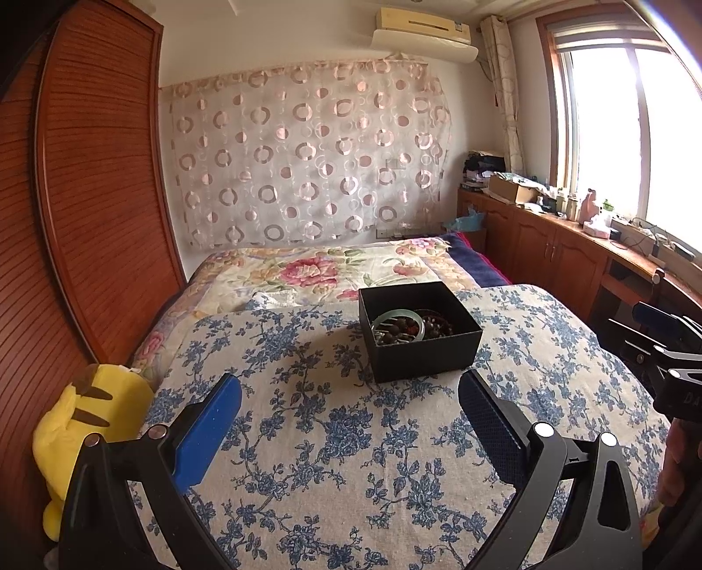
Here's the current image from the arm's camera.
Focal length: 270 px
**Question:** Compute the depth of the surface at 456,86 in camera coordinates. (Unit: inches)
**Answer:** 64.8 in.

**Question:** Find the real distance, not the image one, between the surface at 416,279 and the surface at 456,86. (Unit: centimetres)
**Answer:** ~191.4 cm

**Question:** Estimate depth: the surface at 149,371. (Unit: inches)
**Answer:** Roughly 22.6 in.

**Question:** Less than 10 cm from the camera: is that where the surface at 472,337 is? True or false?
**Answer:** false

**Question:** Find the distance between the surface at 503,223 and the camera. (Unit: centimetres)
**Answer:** It's about 163.5 cm away.

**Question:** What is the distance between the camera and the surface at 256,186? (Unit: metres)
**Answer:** 1.884 m from the camera.

